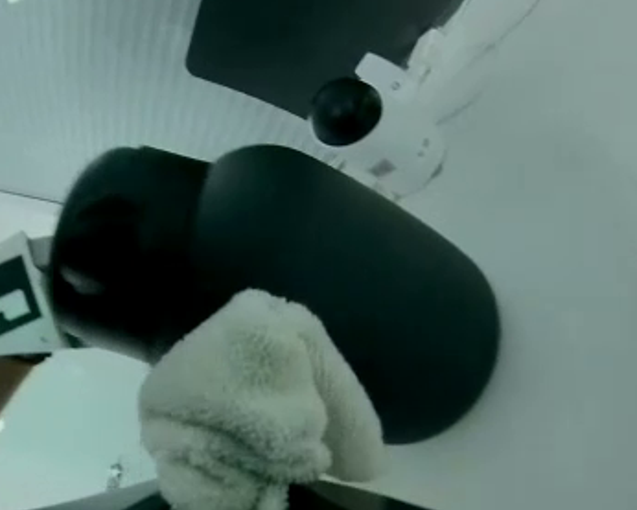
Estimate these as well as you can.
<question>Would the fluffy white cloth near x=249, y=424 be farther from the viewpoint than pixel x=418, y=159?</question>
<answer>No</answer>
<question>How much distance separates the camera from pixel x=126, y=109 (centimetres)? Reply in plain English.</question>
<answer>It's roughly 41.0 centimetres from the lens.</answer>
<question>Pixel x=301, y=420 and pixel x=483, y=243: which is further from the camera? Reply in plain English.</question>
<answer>That's pixel x=483, y=243.</answer>
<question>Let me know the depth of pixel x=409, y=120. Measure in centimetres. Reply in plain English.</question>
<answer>24.9 centimetres.</answer>
